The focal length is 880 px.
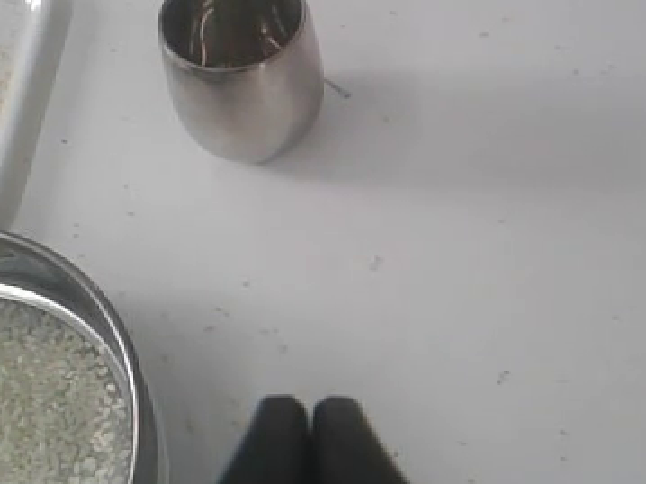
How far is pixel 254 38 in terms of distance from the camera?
1.443 ft

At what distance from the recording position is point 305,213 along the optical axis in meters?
0.430

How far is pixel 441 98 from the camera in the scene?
464 millimetres

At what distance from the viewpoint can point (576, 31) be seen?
0.484m

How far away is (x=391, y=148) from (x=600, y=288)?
12.1 centimetres

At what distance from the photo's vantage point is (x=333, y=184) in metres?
0.438

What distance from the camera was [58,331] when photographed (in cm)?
35.3

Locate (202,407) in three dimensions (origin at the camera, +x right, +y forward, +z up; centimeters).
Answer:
(-5.2, 37.9, -7.1)

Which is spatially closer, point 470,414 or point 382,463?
point 382,463

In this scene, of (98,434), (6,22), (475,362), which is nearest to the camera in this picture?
(98,434)

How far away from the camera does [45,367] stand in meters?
0.346

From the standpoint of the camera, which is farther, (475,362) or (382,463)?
(475,362)

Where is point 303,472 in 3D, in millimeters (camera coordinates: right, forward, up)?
(-2, 95, -24)

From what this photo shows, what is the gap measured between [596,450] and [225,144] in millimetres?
215

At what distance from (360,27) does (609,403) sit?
243mm

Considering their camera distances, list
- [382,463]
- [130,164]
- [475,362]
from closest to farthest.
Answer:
[382,463] → [475,362] → [130,164]

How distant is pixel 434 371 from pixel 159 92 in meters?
0.214

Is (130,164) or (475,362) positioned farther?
(130,164)

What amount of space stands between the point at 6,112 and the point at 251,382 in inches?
8.15

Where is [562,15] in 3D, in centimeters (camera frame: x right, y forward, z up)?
(13.1, 49.1, 12.4)

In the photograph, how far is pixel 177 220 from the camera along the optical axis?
43.1cm

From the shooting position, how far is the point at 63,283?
338 mm

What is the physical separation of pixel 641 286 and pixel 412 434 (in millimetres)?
124
